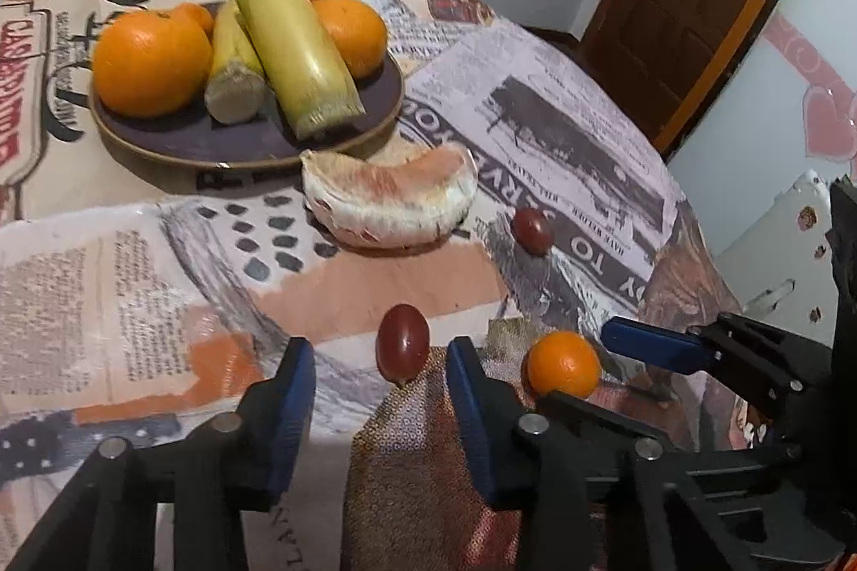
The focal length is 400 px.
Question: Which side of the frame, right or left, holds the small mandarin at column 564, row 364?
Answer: right

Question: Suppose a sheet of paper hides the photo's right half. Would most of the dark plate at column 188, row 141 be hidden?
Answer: no

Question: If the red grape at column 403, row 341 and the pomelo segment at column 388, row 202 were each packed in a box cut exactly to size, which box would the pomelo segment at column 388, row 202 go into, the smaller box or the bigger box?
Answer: the bigger box

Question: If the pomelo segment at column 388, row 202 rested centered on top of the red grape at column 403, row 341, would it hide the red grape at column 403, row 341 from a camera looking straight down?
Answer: yes

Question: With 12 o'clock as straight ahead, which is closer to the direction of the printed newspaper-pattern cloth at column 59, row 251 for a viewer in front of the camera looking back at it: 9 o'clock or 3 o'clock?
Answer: 3 o'clock

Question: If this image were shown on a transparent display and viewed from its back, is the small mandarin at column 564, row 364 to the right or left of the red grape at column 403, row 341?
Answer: left

